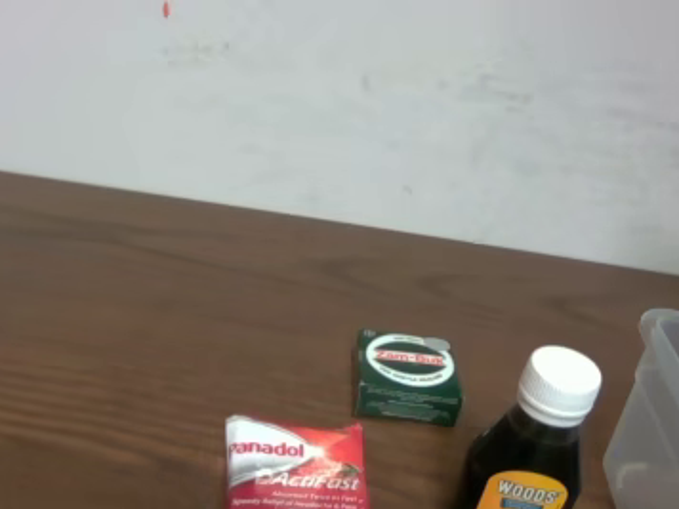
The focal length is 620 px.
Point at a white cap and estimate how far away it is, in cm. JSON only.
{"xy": [561, 380], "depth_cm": 23.9}
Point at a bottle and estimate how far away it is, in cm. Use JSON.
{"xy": [517, 492], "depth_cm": 26.7}
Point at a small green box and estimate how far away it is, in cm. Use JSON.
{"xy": [409, 384], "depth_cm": 36.6}
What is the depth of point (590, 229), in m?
0.599
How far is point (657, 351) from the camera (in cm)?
29.9
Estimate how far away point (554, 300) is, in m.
0.538
